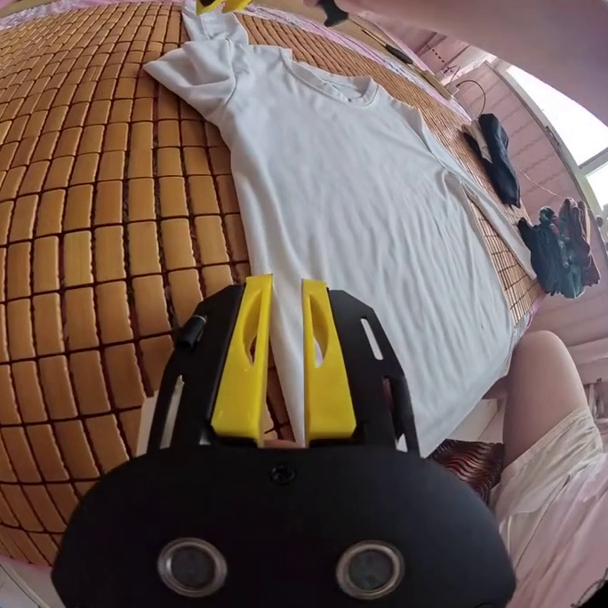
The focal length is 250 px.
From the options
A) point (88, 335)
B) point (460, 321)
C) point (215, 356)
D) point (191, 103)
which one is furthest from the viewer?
point (460, 321)

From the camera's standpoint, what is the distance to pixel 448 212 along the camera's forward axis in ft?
1.317

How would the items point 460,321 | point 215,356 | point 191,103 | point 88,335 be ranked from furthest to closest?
1. point 460,321
2. point 191,103
3. point 88,335
4. point 215,356

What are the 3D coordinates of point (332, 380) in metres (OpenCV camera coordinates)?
(0.009, 0.024, 0.076)

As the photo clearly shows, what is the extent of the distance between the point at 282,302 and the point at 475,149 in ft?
3.452

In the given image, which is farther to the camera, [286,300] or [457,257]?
[457,257]

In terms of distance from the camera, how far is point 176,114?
0.195 m

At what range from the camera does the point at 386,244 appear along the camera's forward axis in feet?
0.930

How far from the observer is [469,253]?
39.9 cm

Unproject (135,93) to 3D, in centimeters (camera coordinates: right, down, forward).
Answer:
(-19.0, -23.2, 17.5)

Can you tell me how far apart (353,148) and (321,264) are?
8.15 inches

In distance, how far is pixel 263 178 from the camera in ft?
0.699

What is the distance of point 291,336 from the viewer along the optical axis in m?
0.198

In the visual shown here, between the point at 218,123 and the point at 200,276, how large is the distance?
170 mm

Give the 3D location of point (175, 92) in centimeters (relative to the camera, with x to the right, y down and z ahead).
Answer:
(-14.3, -23.3, 19.1)

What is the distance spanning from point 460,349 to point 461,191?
0.345 m

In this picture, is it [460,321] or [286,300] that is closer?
[286,300]

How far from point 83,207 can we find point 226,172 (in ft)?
0.435

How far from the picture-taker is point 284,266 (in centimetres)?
21.0

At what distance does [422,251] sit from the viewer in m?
0.321

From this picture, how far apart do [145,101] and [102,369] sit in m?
0.272

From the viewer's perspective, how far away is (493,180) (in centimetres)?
70.5
